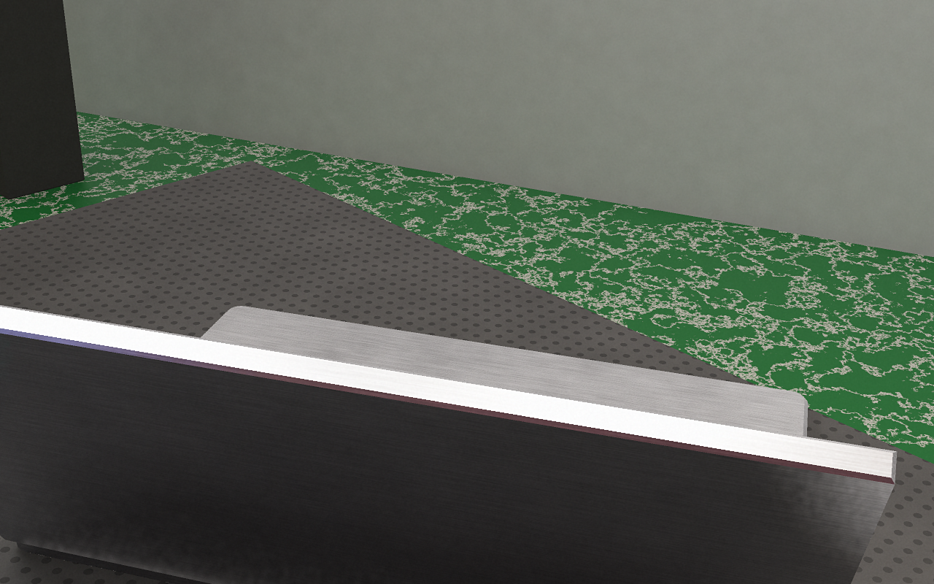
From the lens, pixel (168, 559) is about 45.9 centimetres away.
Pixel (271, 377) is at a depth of 29.4 centimetres.
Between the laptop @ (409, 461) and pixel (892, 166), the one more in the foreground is the laptop @ (409, 461).
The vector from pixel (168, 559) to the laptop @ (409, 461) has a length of 18.2 centimetres.
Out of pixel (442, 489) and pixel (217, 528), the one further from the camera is pixel (217, 528).
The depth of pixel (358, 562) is 40.4 centimetres.
